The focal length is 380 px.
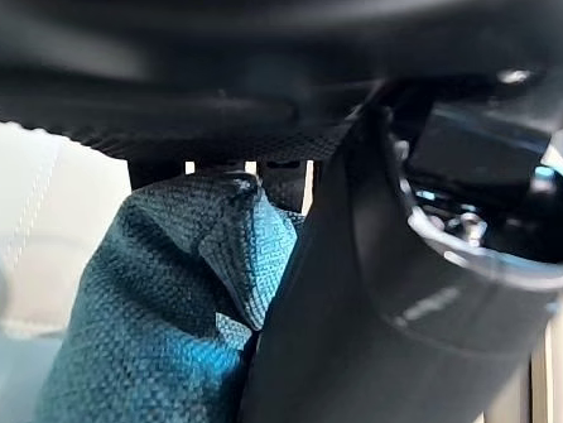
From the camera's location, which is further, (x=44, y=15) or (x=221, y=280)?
(x=221, y=280)

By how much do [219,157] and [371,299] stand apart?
4.4cm

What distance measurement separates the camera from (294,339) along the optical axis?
0.217ft

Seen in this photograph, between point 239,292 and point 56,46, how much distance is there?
0.170 feet

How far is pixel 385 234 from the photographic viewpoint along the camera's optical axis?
0.054m

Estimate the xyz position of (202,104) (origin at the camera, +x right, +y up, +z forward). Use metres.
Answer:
(-0.013, 0.017, 0.061)

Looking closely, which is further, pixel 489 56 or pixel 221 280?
pixel 221 280

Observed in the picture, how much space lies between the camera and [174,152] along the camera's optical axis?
0.259ft

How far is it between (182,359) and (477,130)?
61 mm

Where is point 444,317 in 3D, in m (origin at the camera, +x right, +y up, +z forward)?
(0.022, -0.014, 0.054)

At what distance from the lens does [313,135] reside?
74mm

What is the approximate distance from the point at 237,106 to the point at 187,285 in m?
0.036

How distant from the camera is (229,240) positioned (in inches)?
3.04

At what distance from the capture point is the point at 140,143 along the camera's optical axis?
7.4cm

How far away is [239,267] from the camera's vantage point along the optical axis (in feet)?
0.253

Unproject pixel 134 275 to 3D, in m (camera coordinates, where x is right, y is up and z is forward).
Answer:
(-0.029, -0.013, 0.074)

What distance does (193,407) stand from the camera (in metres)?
0.067

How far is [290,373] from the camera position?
67 mm

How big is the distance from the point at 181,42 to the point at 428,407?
0.067m

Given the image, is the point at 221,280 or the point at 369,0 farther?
the point at 221,280

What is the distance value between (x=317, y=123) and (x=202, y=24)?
2.6 cm
